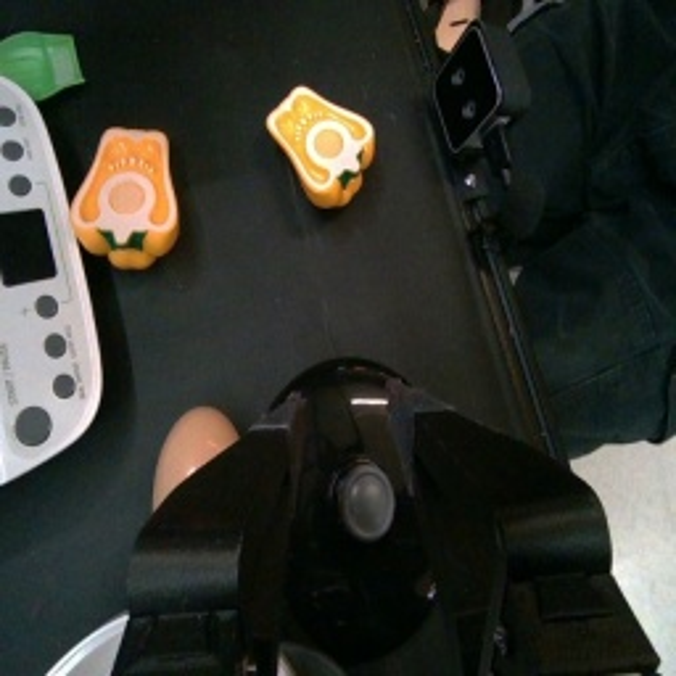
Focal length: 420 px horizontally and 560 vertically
(1) Distance from point (231, 30) to point (162, 608) (centimeters)?
Solution: 27.6 centimeters
(2) What distance separates point (207, 175) from the camera (centimeters)?
Solution: 24.6 centimeters
(3) As seen in the photo, which lies farther from the camera: point (162, 608) or point (231, 30)?
Solution: point (231, 30)
(4) Looking from the camera, how much further away is point (571, 365) than point (130, 394) (centimeters)?
Solution: 23.8 centimeters
(5) Is point (389, 46) or point (22, 209) the nearer one?
Solution: point (22, 209)
